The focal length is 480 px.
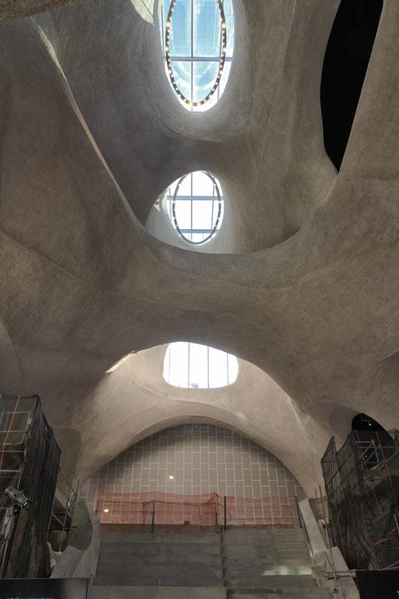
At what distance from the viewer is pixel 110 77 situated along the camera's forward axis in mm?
11748

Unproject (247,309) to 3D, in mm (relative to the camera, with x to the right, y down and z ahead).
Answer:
(1046, 221, 10516)

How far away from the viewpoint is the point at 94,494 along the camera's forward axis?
58.9 feet

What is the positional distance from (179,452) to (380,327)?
12.3 meters

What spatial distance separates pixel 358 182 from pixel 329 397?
503cm

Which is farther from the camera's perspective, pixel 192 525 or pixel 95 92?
pixel 192 525

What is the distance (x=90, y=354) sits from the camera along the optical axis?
11.0m

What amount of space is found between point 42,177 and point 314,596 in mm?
7679

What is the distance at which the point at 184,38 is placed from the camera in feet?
55.0

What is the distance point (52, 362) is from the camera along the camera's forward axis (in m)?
10.2

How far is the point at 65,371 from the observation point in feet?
35.7

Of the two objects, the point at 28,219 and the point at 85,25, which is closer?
the point at 28,219

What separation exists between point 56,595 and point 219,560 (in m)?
6.66

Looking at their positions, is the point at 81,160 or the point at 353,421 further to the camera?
the point at 353,421

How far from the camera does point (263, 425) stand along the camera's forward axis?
17082 mm

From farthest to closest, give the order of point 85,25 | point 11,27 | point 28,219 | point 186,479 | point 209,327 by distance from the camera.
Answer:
point 186,479 → point 209,327 → point 85,25 → point 28,219 → point 11,27

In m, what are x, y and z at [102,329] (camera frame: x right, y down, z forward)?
(-2.12, 0.65, 10.53)

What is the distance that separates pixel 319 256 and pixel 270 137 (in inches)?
157

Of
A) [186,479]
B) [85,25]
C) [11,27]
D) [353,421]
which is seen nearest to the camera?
[11,27]

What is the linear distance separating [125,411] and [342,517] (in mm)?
9170

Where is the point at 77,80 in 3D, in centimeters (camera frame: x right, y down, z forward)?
(-265, -476, 1041)

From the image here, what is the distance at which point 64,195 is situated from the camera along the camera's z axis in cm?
807

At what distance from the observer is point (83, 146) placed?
7.79m
